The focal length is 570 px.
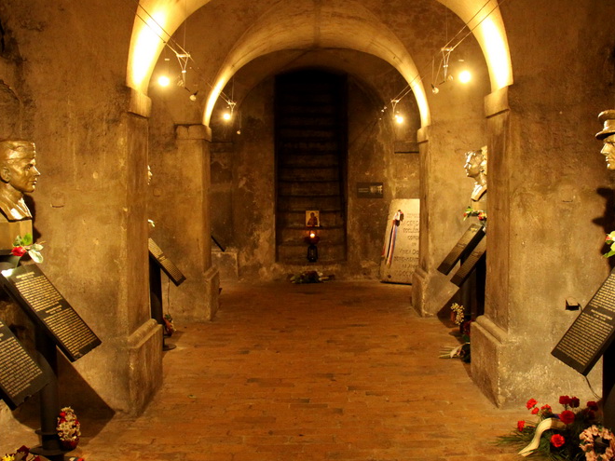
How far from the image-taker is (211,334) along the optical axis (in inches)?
341

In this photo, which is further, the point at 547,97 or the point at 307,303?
the point at 307,303

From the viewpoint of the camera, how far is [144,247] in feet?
19.3

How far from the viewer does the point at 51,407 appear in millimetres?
4456

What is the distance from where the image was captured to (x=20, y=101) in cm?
525

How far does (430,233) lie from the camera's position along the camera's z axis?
9311 millimetres

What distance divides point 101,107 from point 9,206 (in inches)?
52.9

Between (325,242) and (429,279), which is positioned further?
(325,242)

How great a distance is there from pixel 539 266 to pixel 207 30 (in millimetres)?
5695

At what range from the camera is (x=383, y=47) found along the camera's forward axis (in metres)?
10.0

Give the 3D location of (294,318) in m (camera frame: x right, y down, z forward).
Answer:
(-0.21, 1.48, 9.78)

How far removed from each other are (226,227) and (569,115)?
31.4ft

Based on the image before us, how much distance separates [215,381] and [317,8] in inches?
225

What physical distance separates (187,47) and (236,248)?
6.10m

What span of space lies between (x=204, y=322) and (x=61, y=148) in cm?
475

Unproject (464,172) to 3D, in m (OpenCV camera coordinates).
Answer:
(2.52, -0.93, 9.12)

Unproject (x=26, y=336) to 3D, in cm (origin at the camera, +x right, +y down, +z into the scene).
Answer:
(-261, 99, 546)

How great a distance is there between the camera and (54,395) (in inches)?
177

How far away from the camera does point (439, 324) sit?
9.05 meters

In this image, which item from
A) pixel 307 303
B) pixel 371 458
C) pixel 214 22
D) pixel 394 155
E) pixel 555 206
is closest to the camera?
pixel 371 458

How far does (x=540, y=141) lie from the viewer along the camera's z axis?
5.36m

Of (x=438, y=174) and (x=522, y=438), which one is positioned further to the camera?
(x=438, y=174)

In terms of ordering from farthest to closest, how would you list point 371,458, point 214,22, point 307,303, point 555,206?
point 307,303 → point 214,22 → point 555,206 → point 371,458
